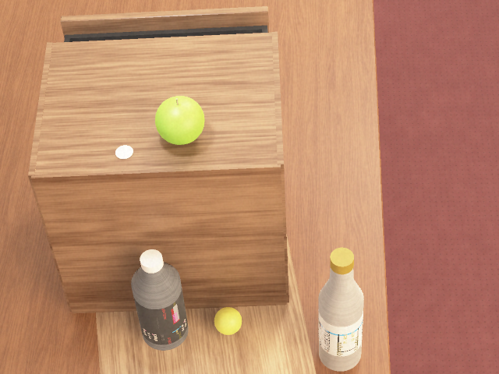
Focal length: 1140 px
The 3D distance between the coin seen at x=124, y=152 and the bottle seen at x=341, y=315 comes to thirty-five centimetres.
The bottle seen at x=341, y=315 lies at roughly one hundred forty-nine centimetres from the camera.
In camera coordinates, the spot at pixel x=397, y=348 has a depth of two hundred forty-four centimetres.
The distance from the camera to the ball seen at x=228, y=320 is one hundred sixty-two centimetres.
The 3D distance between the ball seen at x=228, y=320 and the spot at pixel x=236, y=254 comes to eleven centimetres.
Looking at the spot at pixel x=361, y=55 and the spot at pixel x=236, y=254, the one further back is the spot at pixel x=361, y=55.
